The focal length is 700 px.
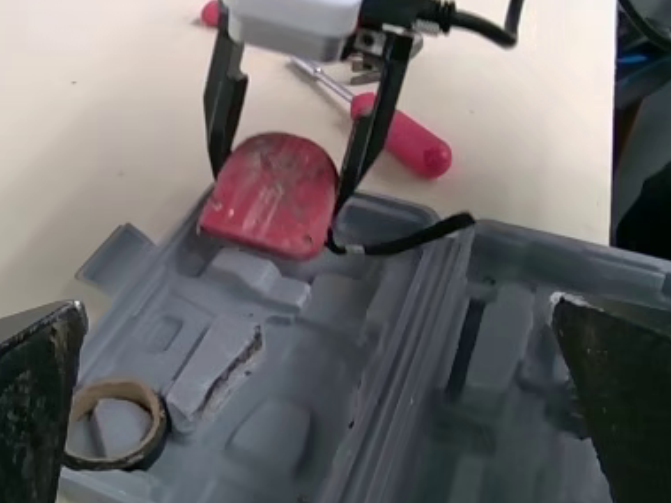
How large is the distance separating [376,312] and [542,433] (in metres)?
0.078

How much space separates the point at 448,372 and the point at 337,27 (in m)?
0.137

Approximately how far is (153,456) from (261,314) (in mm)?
79

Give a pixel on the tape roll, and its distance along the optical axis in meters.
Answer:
[112, 424], 0.249 meters

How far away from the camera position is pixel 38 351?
8.1cm

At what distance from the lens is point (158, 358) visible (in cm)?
27.5

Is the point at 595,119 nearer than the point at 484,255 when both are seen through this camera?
No

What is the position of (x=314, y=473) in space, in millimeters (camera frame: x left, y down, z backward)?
(8, 77, -241)

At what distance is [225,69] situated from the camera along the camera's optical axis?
0.968ft

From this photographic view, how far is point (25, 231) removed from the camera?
34.6 cm

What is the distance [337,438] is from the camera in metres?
0.251

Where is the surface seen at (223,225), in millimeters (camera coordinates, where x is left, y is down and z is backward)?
(50, -12, -313)

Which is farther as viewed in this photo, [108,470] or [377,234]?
[377,234]

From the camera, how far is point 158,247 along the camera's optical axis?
0.319 m

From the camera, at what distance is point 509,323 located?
0.299 metres

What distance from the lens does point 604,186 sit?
39.7 cm

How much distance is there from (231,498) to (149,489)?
0.093 feet
